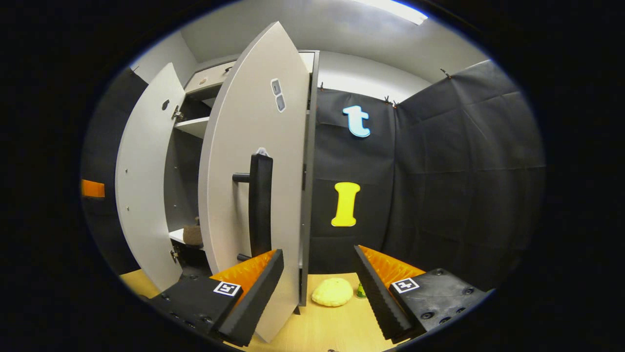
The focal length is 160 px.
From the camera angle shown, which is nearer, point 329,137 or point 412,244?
point 412,244

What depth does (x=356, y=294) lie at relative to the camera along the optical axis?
575 mm

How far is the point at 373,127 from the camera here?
1013 millimetres

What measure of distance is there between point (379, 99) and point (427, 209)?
1.00m

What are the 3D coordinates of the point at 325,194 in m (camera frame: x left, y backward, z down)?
(-0.080, -1.005, 0.105)

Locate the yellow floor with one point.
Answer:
[322, 332]

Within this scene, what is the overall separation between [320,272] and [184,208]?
1036mm

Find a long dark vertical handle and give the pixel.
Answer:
[260,205]

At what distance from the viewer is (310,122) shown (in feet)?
1.15

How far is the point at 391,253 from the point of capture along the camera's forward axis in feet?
2.90

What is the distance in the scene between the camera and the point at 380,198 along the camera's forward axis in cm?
101.5

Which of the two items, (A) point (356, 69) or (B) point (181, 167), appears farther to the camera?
(A) point (356, 69)

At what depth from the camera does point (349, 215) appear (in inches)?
39.85

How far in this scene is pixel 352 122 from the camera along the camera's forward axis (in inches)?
39.50

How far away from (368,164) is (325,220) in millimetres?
522

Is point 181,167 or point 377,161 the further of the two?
point 377,161

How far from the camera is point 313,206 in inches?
39.31

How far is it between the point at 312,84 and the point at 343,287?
2.990 ft

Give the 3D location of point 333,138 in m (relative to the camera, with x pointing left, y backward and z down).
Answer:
(-0.132, -1.004, -0.318)
